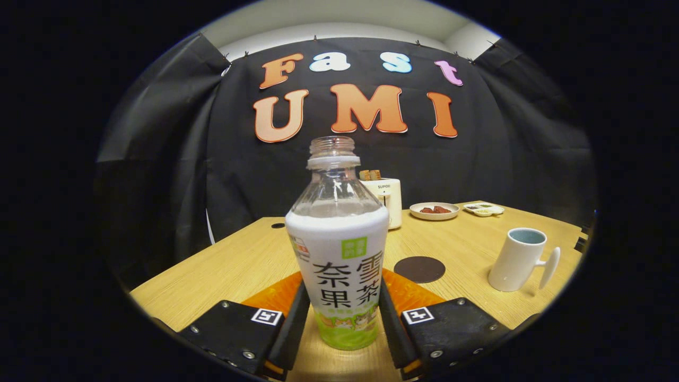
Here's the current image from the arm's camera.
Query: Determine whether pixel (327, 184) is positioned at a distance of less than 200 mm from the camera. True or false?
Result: True
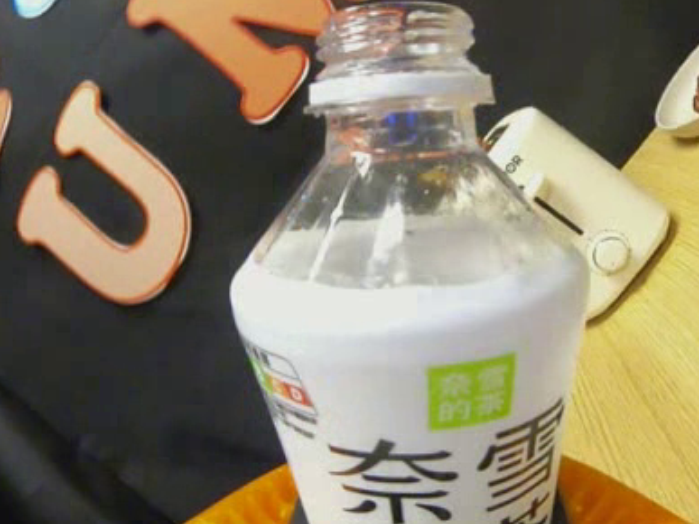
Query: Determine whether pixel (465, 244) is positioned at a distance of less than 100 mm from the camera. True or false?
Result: True
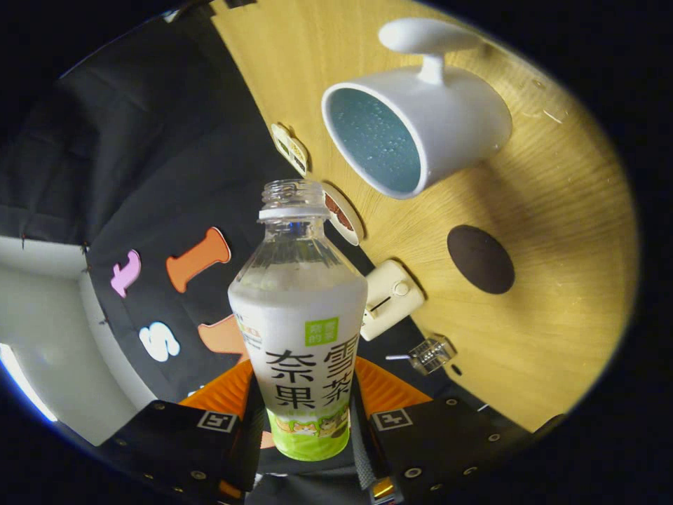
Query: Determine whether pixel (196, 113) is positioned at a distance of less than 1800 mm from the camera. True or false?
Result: True
